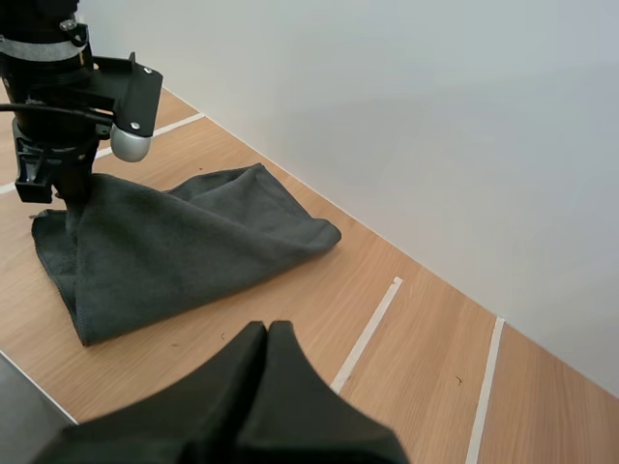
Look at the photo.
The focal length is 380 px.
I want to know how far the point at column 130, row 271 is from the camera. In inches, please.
15.6in

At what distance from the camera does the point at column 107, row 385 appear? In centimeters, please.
33.5cm

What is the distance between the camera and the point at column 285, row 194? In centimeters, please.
60.0cm

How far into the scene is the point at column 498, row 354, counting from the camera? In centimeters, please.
52.4cm

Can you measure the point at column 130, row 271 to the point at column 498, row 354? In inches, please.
19.3in

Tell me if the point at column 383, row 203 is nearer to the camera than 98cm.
yep

